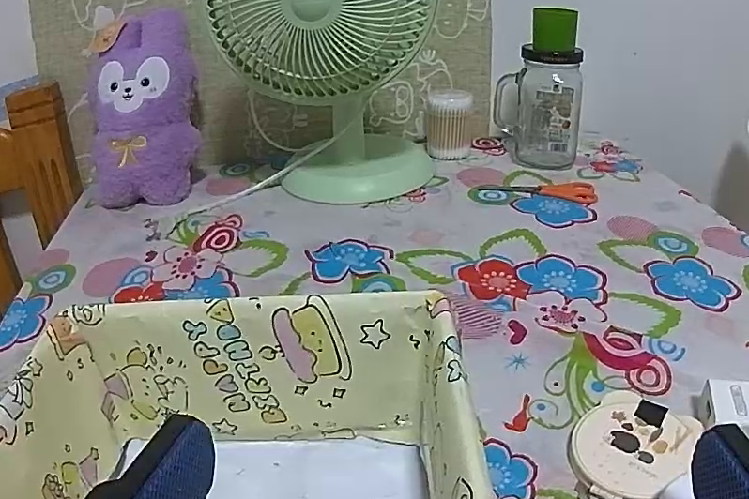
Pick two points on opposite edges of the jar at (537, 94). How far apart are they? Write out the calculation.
Real size ≈ 13.7 cm
Edge pixels: (533, 167), (541, 49)
Size in the image = √((541 - 533)² + (167 - 49)²) = 118 px
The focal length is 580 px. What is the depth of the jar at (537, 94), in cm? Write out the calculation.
Distance from the camera = focal length · real size / size in the image = 580 · 13.7 / 118 = 67.3 cm
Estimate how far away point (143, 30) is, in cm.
56.1
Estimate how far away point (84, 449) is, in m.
0.229
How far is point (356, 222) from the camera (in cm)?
54.3
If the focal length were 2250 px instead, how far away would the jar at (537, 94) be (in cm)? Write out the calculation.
Distance from the camera = focal length · real size / size in the image = 2250 · 13.7 / 118 = 261.2 cm
